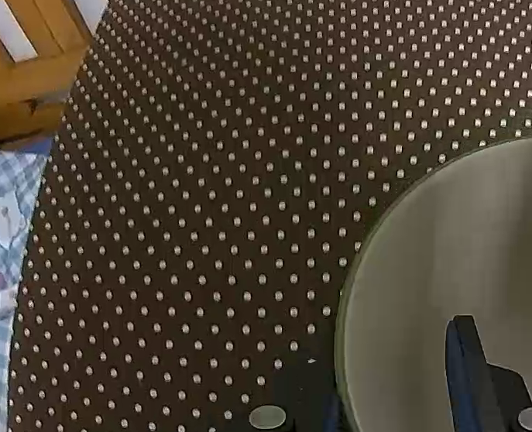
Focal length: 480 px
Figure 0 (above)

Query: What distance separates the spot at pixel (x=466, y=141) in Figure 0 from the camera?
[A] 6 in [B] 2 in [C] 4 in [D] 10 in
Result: [D]
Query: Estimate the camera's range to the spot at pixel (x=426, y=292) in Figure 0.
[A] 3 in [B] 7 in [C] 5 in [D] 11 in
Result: [C]
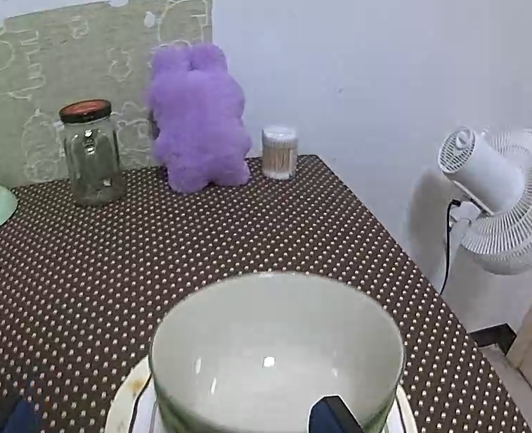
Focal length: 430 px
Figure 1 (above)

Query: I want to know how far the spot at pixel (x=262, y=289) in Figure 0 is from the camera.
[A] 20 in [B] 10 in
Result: [B]
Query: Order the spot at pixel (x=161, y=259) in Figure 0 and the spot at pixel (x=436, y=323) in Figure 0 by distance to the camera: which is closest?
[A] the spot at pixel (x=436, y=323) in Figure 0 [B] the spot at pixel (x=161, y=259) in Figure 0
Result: [A]
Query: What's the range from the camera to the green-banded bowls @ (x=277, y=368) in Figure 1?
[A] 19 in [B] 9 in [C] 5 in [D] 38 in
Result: [B]
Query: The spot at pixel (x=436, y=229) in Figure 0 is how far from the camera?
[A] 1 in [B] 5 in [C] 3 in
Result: [B]
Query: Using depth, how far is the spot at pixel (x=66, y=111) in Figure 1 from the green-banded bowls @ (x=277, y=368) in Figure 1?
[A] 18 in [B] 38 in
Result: [A]
